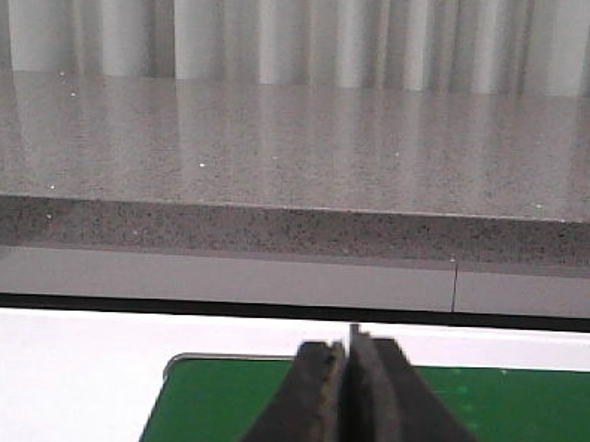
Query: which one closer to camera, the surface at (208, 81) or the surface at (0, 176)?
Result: The surface at (0, 176)
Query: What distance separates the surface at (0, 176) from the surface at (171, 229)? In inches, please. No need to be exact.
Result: 6in
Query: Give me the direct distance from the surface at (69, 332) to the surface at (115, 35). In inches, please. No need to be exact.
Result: 26in
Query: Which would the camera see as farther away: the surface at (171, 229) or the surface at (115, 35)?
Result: The surface at (115, 35)
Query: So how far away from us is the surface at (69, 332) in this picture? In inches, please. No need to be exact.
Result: 23in
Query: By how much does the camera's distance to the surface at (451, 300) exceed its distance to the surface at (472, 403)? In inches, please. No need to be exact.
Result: 9in
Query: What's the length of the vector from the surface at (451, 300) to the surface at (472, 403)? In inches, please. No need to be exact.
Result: 9in
